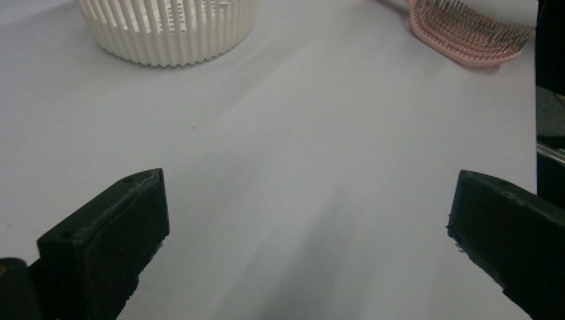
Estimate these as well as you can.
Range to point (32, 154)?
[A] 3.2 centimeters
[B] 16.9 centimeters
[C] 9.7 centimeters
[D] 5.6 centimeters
[B]
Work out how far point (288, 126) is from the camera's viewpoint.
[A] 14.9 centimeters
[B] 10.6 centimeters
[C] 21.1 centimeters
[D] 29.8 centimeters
[C]
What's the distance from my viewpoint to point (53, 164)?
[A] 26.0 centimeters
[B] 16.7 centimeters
[B]
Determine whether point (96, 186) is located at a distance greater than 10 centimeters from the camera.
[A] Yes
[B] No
[A]
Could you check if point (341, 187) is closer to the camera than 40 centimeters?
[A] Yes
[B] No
[A]
